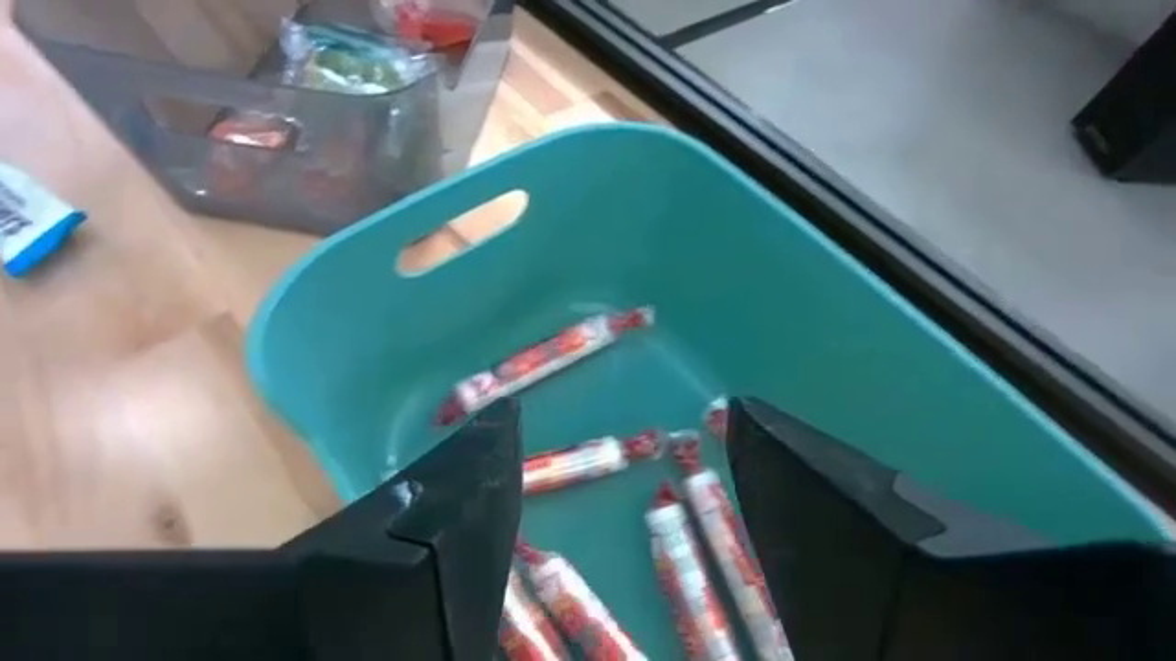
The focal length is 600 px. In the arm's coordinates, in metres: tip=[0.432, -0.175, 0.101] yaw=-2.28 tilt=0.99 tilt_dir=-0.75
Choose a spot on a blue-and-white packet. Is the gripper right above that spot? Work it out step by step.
Blue-and-white packet: at (39, 219)
Spot straight below the gripper: (598, 565)
Offset right in the picture ≈ -0.219 m
Offset up in the picture ≈ 0.117 m
Picture right, in the arm's axes = (cos(yaw), sin(yaw)) = (cos(-2.28), sin(-2.28)) = (-0.651, -0.759)
Picture up, in the arm's axes = (-sin(yaw), cos(yaw)) = (0.759, -0.651)
Move = offset right × picture right + offset up × picture up = -0.219 × (-0.651, -0.759) + 0.117 × (0.759, -0.651) = (0.231, 0.090) m
Goal = tip + move = (0.432, -0.175) + (0.231, 0.090) = (0.663, -0.085) m
Length of the move = √(0.231² + 0.090²) = 0.248 m
Lined up (within 0.02 m)? 0.248 ≥ 0.02, so no
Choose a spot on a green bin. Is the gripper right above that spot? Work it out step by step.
Green bin: at (651, 228)
Spot straight below the gripper: (598, 565)
Offset right in the picture ≈ 0.016 m
Offset up in the picture ≈ 0.104 m
Picture right, in the arm's axes = (cos(yaw), sin(yaw)) = (cos(-2.28), sin(-2.28)) = (-0.651, -0.759)
Picture up, in the arm's axes = (-sin(yaw), cos(yaw)) = (0.759, -0.651)
Move = offset right × picture right + offset up × picture up = 0.016 × (-0.651, -0.759) + 0.104 × (0.759, -0.651) = (0.069, -0.080) m
Goal = tip + move = (0.432, -0.175) + (0.069, -0.080) = (0.501, -0.255) m
Length of the move = √(0.069² + (-0.080)²) = 0.106 m
Lined up (within 0.02 m)? 0.106 ≥ 0.02, so no
